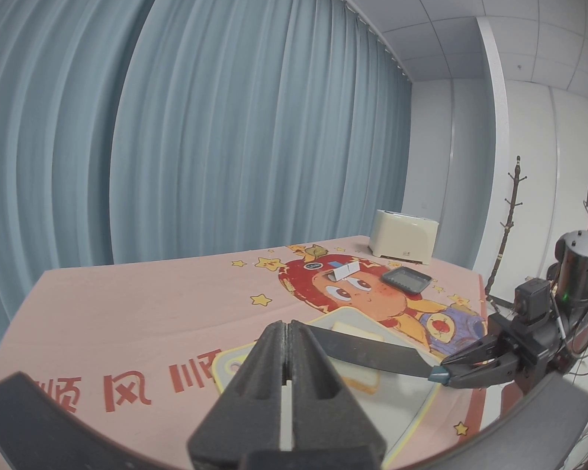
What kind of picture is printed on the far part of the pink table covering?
A cartoon character
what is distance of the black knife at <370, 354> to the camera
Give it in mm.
Approximately 126 mm.
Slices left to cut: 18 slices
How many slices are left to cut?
18 slices
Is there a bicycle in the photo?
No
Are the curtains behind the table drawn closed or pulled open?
Drawn closed
